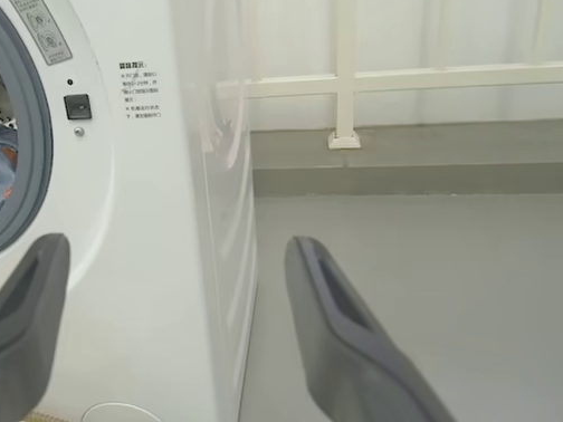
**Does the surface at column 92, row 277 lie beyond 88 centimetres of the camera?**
No

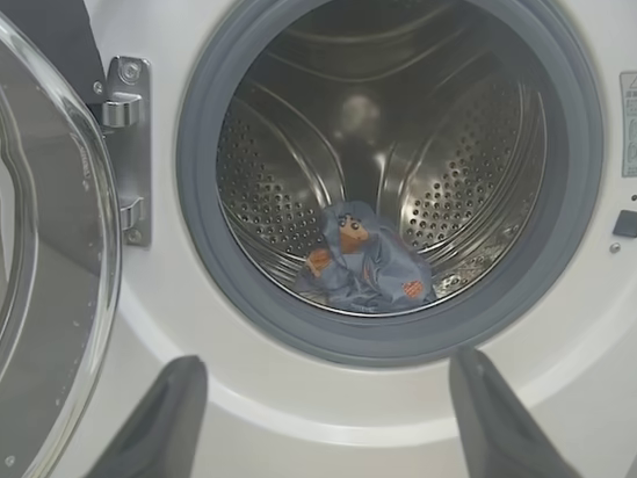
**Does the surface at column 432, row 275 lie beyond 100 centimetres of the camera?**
No

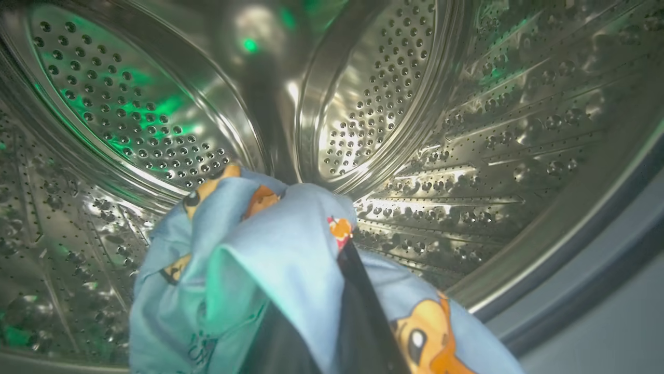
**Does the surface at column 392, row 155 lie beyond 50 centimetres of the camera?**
No

